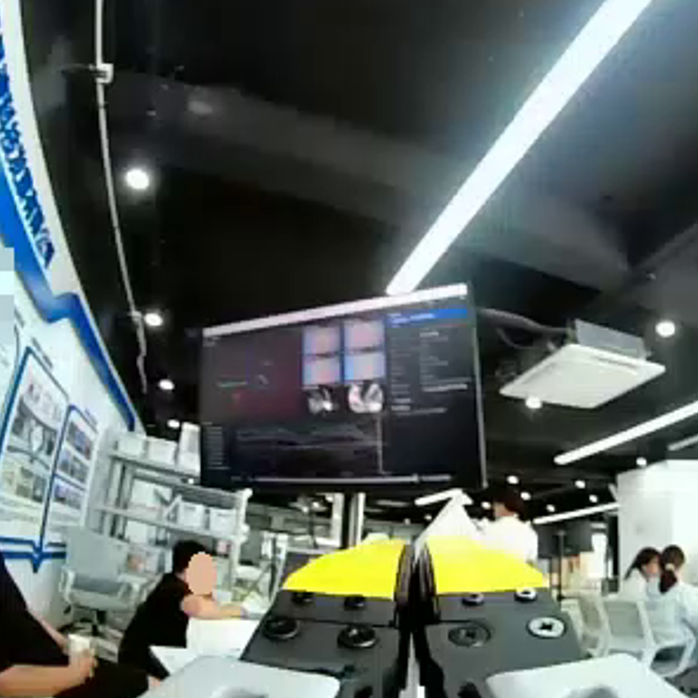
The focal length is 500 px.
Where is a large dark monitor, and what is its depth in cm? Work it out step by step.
Pixel: (354, 392)
Edge pixels: (343, 305), (343, 484)
Apparent size = 484 - 305 = 179 px
Physical size: about 32.9 cm
Distance from the camera = focal length * physical size / apparent size = 500 * 32.9 / 179 = 91.9 cm
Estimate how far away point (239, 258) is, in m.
3.245
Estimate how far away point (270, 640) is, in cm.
6.4
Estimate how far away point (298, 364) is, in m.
0.929
